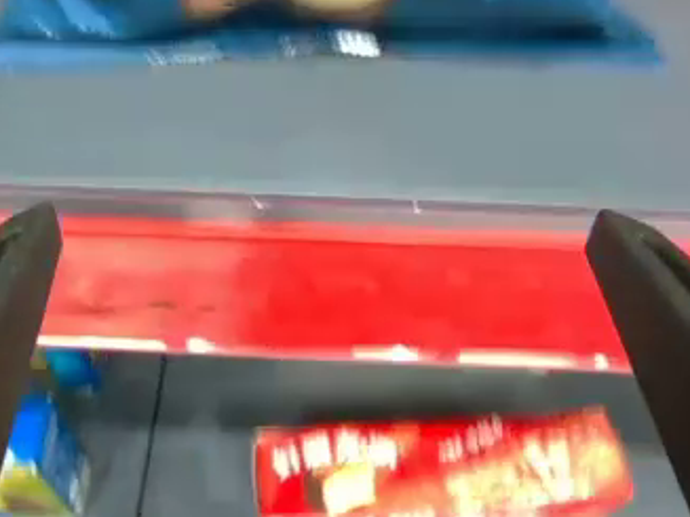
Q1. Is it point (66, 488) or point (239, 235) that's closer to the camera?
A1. point (239, 235)

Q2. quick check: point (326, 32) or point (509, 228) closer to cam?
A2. point (509, 228)

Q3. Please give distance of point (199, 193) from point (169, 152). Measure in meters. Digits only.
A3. 0.018

